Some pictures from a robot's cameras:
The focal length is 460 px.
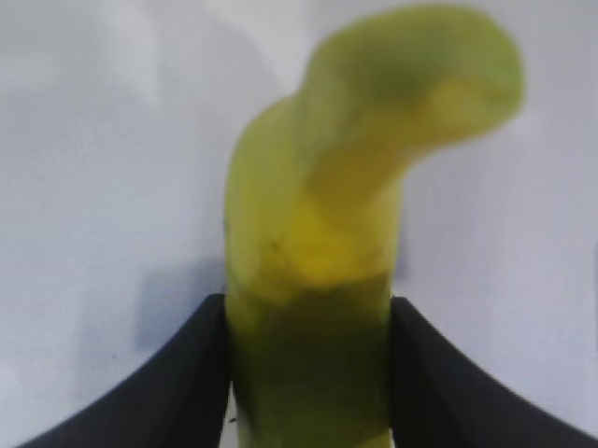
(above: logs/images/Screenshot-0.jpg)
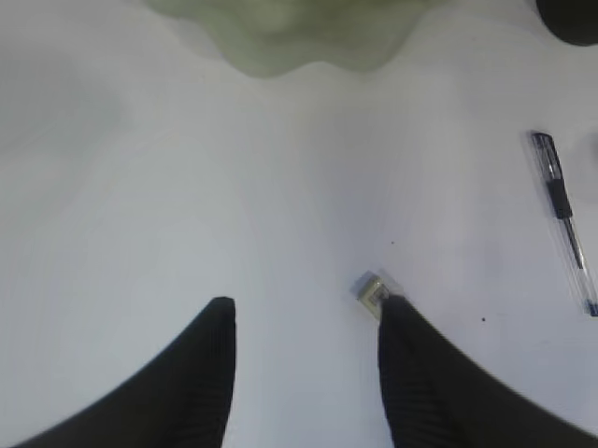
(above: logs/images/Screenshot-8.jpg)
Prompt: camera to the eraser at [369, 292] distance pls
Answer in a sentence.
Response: The camera is 0.331 m from the eraser at [369, 292].

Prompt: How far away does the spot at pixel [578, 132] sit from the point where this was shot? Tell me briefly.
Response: About 0.349 m from the camera.

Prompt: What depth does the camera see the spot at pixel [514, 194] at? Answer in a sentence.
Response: It's roughly 0.348 m from the lens.

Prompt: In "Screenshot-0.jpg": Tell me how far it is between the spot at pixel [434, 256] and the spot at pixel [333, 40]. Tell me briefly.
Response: Best guess: 0.069 m.

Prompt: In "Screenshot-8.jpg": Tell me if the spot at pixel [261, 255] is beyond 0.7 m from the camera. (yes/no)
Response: No.

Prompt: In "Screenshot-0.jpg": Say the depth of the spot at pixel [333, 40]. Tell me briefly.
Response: Approximately 0.129 m.

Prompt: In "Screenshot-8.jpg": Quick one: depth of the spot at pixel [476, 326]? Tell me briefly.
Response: Approximately 0.353 m.

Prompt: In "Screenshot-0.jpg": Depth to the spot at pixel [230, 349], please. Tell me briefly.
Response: Depth: 0.113 m.

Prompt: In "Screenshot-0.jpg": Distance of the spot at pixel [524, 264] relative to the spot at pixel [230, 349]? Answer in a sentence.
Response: They're about 0.093 m apart.

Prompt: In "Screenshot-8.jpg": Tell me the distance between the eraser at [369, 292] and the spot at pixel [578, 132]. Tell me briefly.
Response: About 0.199 m apart.

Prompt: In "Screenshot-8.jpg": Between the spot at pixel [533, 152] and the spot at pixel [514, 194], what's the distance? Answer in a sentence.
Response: My estimate is 0.034 m.

